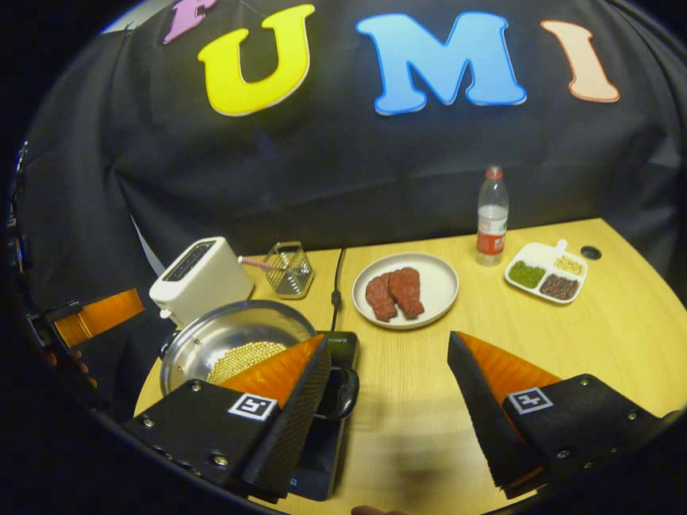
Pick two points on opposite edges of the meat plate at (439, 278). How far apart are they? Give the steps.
Actual size ≈ 20.9 cm
Edge pixels: (352, 290), (457, 290)
Size in pixels = 457 − 352 = 105 px
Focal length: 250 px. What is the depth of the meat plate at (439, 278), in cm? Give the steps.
Distance from the camera = focal length × actual size / size in pixels = 250 × 20.9 / 105 = 49.8 cm
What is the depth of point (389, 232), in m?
0.658
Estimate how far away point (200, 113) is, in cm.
44.5
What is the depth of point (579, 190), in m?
0.524
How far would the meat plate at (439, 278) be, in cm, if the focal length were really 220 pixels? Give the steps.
Distance from the camera = focal length × actual size / size in pixels = 220 × 20.9 / 105 = 43.8 cm
